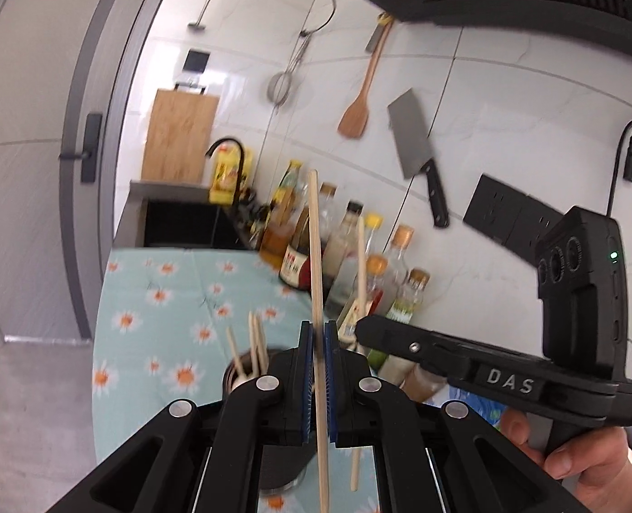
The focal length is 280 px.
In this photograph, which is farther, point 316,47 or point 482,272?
point 316,47

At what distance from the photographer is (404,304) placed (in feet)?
1.488

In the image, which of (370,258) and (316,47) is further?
(316,47)

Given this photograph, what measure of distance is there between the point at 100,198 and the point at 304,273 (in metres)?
0.920

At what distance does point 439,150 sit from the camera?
17.62 inches

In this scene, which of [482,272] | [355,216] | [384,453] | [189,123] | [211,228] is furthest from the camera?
[211,228]

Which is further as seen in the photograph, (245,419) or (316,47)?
(316,47)

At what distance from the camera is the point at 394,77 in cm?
52.5

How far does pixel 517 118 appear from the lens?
1.038 ft

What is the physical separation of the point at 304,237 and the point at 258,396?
1.866ft

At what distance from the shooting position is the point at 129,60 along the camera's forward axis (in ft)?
2.170

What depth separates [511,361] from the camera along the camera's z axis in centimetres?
8.2

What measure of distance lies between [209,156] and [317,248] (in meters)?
0.853

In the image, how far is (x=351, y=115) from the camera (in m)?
0.633

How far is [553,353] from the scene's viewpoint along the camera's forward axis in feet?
0.375

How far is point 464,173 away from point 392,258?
0.651 feet

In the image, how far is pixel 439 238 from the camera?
45.6 centimetres

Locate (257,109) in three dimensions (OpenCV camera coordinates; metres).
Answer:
(-0.242, -0.605, 1.020)

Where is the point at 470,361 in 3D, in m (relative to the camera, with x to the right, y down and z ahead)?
(0.063, 0.043, 0.096)

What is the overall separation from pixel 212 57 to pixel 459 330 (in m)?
1.158

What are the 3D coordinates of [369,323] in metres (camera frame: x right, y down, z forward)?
(0.032, 0.040, 0.161)

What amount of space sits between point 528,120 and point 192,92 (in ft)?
3.417

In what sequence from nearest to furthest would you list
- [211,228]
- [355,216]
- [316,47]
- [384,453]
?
[384,453]
[355,216]
[316,47]
[211,228]
